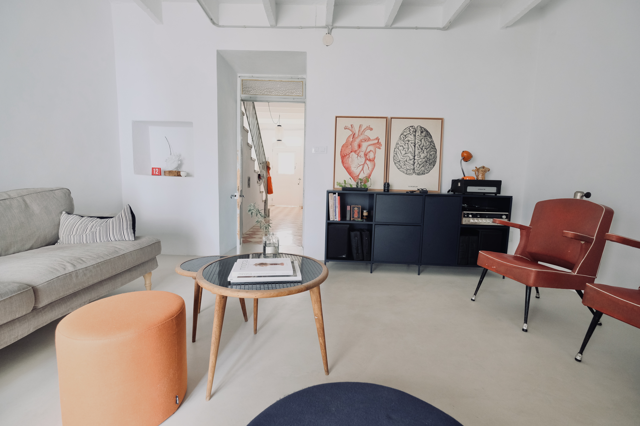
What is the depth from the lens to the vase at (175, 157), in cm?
311.4
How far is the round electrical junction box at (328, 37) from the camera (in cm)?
275.7
